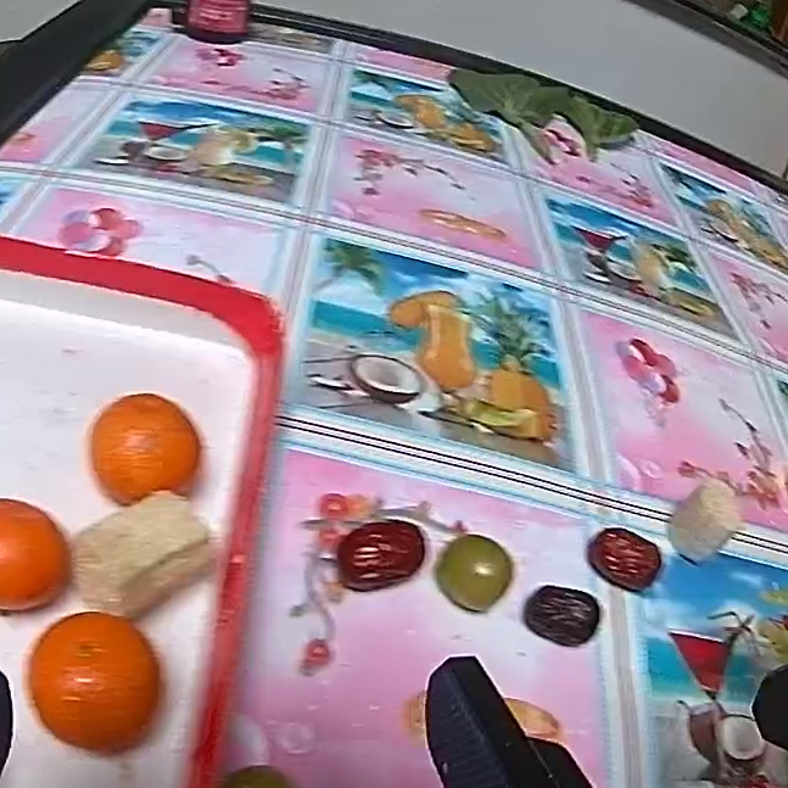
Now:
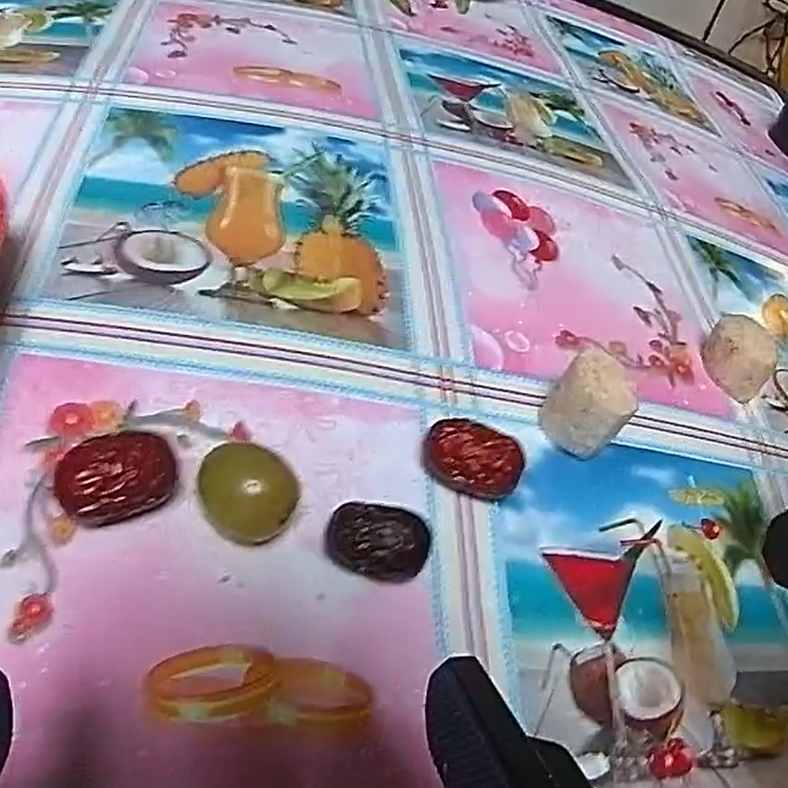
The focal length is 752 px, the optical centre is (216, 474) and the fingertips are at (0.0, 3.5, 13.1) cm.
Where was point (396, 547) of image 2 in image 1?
[582, 620]
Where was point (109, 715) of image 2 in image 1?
[378, 732]
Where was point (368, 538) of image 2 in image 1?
[561, 612]
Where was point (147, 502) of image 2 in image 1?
[403, 575]
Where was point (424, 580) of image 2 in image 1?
[591, 647]
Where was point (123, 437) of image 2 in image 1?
[391, 524]
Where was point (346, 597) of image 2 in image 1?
[538, 655]
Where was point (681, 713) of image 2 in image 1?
[765, 757]
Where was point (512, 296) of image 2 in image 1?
[646, 431]
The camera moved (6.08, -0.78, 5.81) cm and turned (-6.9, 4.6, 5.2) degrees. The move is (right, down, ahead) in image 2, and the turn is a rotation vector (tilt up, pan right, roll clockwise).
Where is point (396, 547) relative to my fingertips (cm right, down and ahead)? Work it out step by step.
Same point in image 1: (582, 620)
Lens distortion: too large to triangulate
Estimated depth ≈ 18.3 cm
Right of the camera = (x − centre x) × depth / focal length = (396 − 216) × 18.3 / 752 = 4.4 cm
Down from the camera = (y − centre y) × depth / focal length = (547 − 474) × 18.3 / 752 = 1.8 cm
From the fingertips = (right, down, depth) − fingertips = (4.4, 1.8, 18.3) − (0.0, 3.5, 13.1) = (4.4, -1.7, 5.2) cm
Is that point where the fingertips would close? no
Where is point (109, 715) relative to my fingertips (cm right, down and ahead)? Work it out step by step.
Same point in image 1: (378, 732)
Lens distortion: too large to triangulate
Estimated depth ≈ 16.4 cm
Right of the camera ≈ -2.5 cm
Down from the camera ≈ 5.5 cm
From the fingertips = (right, down, depth) − fingertips = (-2.5, 5.5, 16.4) − (0.0, 3.5, 13.1) = (-2.5, 2.0, 3.3) cm
Is that point where the fingertips would close? no
